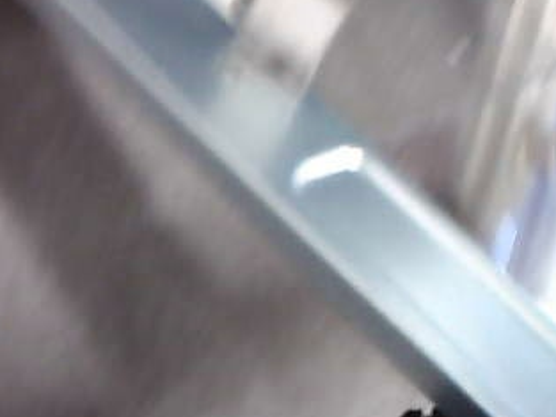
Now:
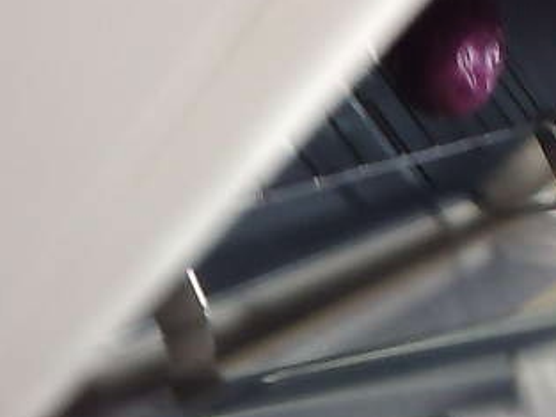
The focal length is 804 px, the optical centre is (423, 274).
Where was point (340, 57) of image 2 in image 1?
out of view
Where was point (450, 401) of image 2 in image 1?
moved
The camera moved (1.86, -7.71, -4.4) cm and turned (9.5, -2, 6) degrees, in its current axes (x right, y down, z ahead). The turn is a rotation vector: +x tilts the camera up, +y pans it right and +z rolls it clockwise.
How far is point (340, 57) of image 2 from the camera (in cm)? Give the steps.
Same point in image 1: out of view, so can't triangulate
Depth by eye ~ 9.8 cm
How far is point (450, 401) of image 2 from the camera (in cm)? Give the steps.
Same point in image 1: it moved, so can't triangulate
Depth by eye ~ 10.4 cm
